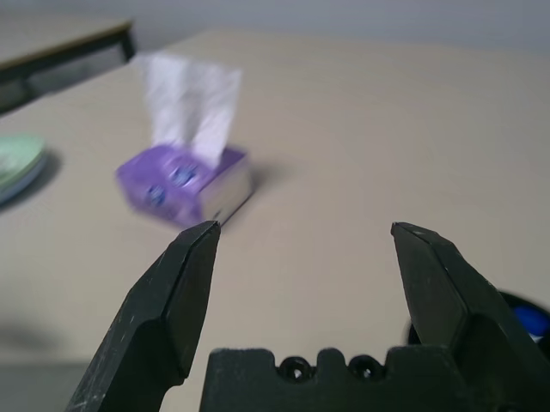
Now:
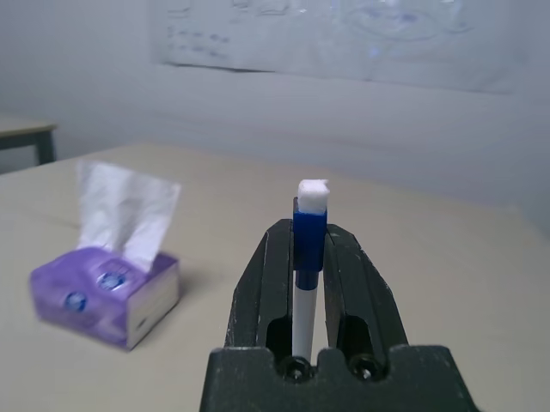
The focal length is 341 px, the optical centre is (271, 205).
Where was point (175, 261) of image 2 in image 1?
[244, 154]
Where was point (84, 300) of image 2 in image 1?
[163, 195]
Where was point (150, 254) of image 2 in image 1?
[217, 148]
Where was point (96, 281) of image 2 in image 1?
[169, 178]
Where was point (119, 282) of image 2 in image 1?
[190, 178]
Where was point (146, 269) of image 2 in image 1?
[214, 164]
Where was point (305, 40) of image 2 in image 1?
out of view
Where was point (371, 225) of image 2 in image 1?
[475, 102]
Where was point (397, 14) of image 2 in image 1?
out of view
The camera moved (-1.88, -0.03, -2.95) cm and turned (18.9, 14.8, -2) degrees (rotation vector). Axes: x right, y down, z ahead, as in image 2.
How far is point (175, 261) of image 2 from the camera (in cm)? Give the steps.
Same point in image 1: (244, 154)
Lens distortion: small
Corrected for the turn = (244, 154) rotated by (-18.9, -14.8, 2) degrees = (150, 266)
Disparity in x = 150 - 175 = -25 px
Pixels from centre = 150 - 271 = -121 px
Depth = (focal length * move right - pixels from centre * move ahead) / disparity = (341 * (-1.88) - (-121) * (-2.95)) / (-25) = (-641.08 - 356.95) / (-25) = -998.03 / (-25) = 39.9 cm
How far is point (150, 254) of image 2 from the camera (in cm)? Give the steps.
Same point in image 1: (217, 148)
Lens distortion: small
Corrected for the turn = (217, 148) rotated by (-18.9, -14.8, 2) degrees = (120, 258)
Disparity in x = 120 - 150 = -30 px
Pixels from centre = 120 - 271 = -151 px
Depth = (focal length * move right - pixels from centre * move ahead) / disparity = (341 * (-1.88) - (-151) * (-2.95)) / (-30) = (-641.08 - 445.45) / (-30) = -1086.53 / (-30) = 36.2 cm
